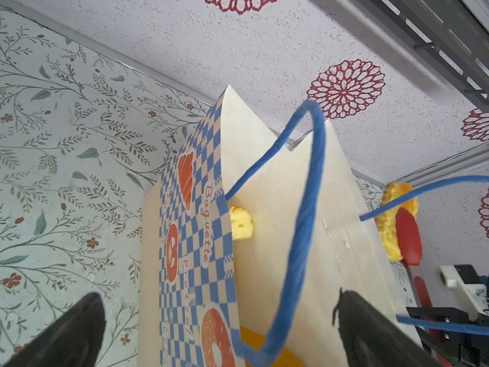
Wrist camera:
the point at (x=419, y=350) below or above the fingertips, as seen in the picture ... below
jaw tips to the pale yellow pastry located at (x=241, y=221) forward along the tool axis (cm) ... 22
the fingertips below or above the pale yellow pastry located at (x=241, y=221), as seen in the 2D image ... below
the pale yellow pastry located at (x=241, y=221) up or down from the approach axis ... down
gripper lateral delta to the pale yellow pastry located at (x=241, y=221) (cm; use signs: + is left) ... -3
